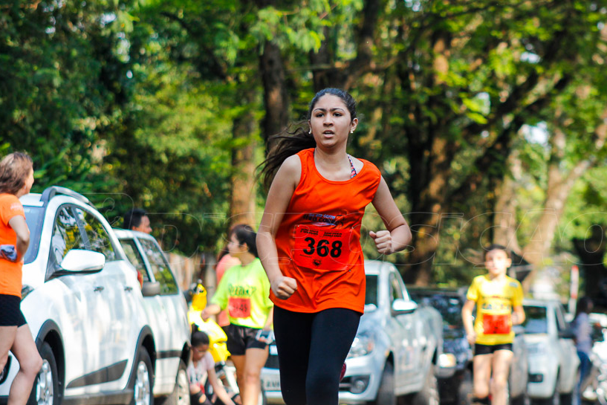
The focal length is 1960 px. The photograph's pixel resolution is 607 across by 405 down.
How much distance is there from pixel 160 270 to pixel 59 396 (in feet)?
21.4

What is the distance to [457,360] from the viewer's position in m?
26.5

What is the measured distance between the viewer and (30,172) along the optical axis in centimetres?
1181

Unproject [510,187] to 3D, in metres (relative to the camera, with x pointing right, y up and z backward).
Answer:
(5.32, 0.38, -50.56)

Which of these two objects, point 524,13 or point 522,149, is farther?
point 522,149

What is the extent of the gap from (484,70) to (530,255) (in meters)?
9.81

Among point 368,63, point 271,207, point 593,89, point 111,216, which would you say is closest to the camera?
point 271,207

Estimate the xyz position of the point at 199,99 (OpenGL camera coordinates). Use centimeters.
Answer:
(-275, 271, -5205)

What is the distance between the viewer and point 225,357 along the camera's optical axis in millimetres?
20384

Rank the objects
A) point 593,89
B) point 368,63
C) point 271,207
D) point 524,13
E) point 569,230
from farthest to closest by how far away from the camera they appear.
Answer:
1. point 569,230
2. point 593,89
3. point 524,13
4. point 368,63
5. point 271,207

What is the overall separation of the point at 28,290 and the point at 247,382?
5.08 m

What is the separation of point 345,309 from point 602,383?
25255 millimetres

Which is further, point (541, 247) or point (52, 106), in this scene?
point (541, 247)

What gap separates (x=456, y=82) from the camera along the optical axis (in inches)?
1337

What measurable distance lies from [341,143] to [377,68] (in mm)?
19878

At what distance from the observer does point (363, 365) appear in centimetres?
2052

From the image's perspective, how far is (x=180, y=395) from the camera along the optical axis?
739 inches

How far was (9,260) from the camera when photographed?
1133cm

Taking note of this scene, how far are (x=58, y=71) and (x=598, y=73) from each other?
11.8 metres

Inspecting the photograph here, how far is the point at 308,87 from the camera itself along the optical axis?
37162 mm

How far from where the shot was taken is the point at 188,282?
28491 mm

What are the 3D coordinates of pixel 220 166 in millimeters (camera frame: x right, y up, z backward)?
(-1723, 754, -40715)

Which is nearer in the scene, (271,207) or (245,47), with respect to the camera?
(271,207)
